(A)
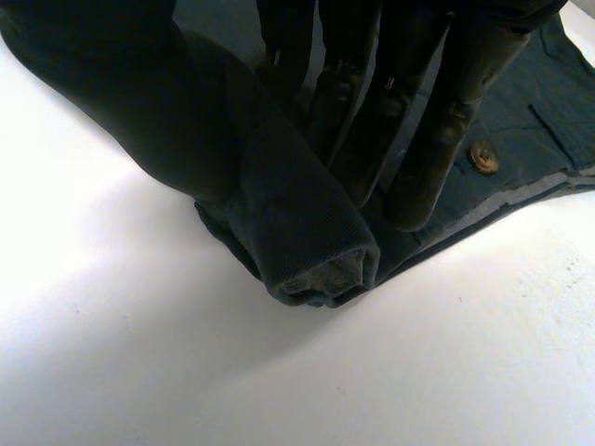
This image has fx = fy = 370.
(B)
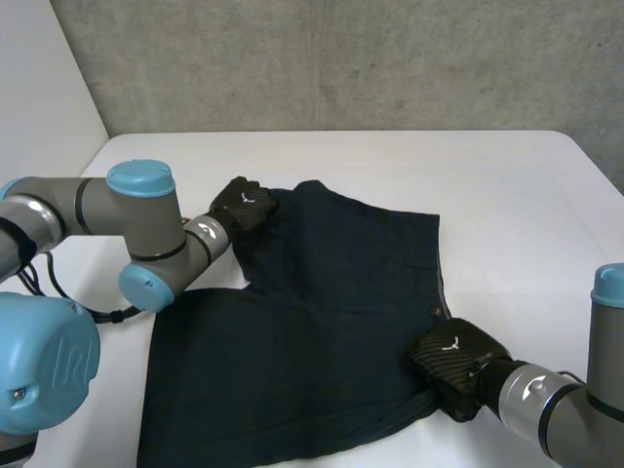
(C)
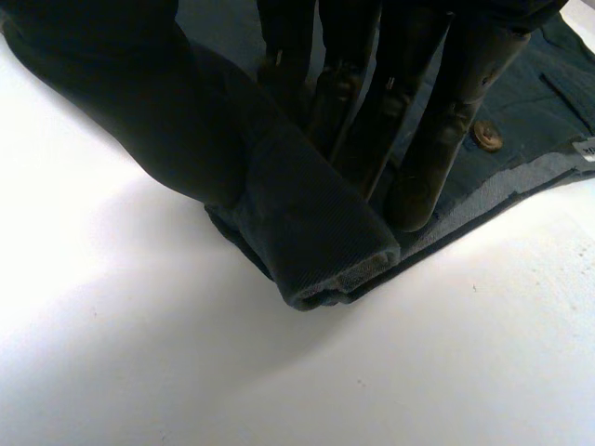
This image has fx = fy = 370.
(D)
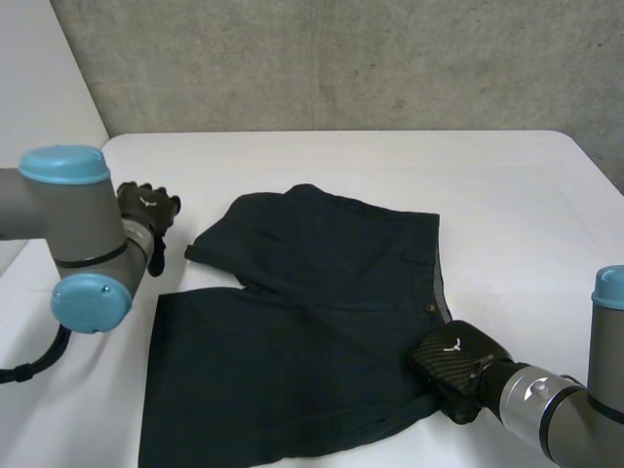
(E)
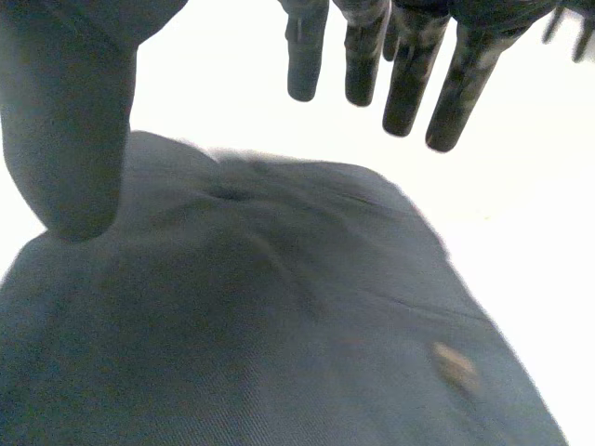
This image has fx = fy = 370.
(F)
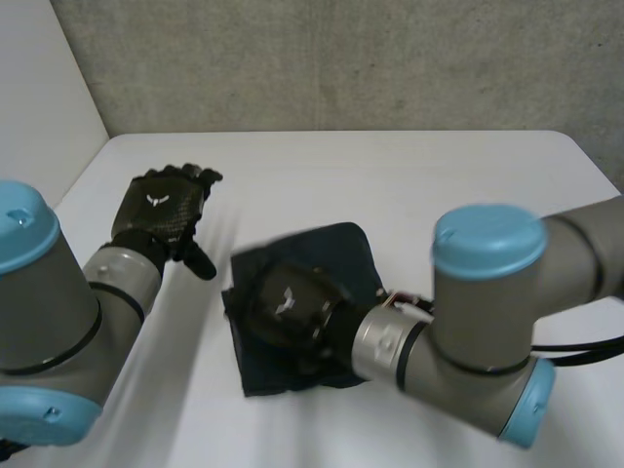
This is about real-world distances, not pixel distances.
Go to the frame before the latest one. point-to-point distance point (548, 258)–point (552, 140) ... 231 millimeters.
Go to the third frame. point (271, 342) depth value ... 121 millimeters.
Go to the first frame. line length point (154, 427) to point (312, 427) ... 47 millimeters.
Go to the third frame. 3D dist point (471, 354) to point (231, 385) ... 91 millimeters.
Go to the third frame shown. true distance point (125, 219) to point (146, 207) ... 8 millimeters.
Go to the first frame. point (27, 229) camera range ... 122 millimeters.
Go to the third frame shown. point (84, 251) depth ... 122 millimeters.
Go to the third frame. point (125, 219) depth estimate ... 131 millimeters.
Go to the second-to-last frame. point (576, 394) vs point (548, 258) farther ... Point (548, 258).
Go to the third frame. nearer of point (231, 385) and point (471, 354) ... Point (231, 385).
